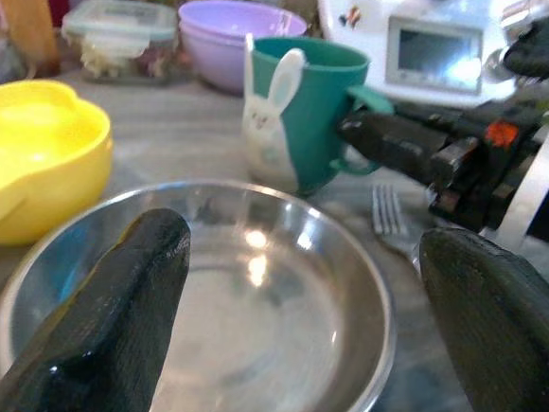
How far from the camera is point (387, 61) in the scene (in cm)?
46.1

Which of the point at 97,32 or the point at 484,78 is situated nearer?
the point at 97,32

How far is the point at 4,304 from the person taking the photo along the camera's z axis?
0.147m

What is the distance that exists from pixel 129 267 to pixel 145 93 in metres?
0.396

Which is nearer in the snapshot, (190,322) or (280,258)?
(190,322)

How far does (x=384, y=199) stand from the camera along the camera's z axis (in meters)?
0.300

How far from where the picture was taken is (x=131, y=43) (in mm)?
391

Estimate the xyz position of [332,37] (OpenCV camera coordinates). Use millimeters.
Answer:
(70, -203, 456)

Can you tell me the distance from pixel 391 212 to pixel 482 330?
0.719 feet

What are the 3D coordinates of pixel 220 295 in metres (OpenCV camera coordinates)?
(-0.029, 0.048, 0.202)

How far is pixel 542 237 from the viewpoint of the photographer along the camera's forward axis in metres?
0.177

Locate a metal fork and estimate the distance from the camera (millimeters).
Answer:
(387, 214), 281 millimeters

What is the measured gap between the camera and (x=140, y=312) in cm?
6.6

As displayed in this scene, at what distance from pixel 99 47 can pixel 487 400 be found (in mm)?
433

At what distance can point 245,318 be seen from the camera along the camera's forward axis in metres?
0.193

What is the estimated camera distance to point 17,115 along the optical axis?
25.0cm

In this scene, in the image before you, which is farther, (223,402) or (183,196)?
(183,196)

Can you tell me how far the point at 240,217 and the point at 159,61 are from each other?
288 millimetres
